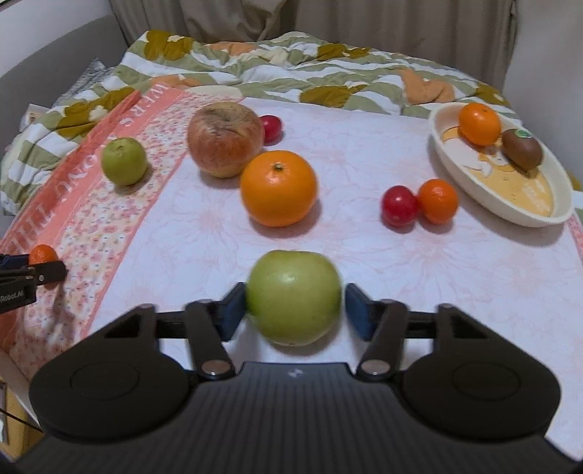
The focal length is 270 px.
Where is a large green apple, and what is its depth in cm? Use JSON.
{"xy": [294, 290], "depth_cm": 11.5}
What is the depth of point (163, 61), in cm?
83.8
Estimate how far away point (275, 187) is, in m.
0.182
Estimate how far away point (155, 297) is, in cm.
17.6
